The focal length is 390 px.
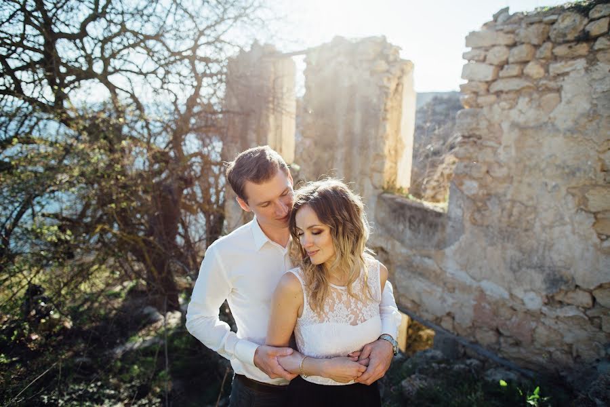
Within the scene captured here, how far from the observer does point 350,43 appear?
17.0 feet

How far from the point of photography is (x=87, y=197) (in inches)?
178

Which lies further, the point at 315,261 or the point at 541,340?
the point at 541,340

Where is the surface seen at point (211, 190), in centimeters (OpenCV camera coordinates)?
(-162, -23, 679)

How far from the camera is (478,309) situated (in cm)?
389

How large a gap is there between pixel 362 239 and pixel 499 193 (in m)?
2.46

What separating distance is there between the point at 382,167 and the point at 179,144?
2.91 metres

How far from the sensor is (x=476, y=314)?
3.91 metres

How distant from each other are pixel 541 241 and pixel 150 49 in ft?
15.7

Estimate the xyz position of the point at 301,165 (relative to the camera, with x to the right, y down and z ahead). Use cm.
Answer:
(-4, -55, 575)

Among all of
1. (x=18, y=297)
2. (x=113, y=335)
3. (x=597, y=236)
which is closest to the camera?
(x=597, y=236)

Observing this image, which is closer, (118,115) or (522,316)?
(522,316)

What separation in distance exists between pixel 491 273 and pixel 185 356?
3.73m

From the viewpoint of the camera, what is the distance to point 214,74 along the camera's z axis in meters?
5.56

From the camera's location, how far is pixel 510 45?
3.61 meters

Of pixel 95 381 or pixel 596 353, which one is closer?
pixel 596 353

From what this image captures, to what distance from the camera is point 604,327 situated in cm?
314

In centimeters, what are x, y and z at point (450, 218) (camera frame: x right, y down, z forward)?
(151, 15, 407)

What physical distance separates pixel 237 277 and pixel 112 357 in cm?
359

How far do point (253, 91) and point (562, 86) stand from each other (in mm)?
4383

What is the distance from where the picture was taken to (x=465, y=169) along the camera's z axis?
389 cm

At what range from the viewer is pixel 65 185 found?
13.8ft

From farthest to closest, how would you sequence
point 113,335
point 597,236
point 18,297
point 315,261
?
point 113,335
point 18,297
point 597,236
point 315,261
